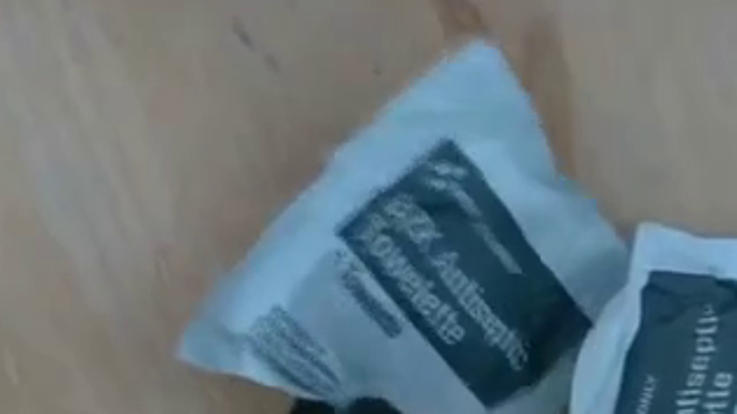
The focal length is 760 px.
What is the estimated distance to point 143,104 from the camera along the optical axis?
3.98 inches

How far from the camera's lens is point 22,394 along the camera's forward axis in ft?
0.337

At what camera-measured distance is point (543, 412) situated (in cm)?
10.7

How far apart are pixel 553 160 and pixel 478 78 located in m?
0.015

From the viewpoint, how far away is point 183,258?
103 mm

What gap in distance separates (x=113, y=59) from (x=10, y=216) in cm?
2.6

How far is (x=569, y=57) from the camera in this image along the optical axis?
106 millimetres

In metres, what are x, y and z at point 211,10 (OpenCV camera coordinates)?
(-0.021, -0.026, 0.101)

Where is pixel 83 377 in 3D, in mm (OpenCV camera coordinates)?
(-41, 24, 103)

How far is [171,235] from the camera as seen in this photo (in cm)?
10.3

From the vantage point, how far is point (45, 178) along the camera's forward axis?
10.1 cm

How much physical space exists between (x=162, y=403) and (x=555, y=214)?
0.060 meters

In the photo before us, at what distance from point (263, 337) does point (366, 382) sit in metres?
0.016

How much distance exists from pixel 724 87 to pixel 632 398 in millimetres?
43

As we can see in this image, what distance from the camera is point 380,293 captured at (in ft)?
0.338

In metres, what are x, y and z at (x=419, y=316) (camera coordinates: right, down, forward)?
(0.007, 0.015, 0.104)

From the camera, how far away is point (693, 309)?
107mm
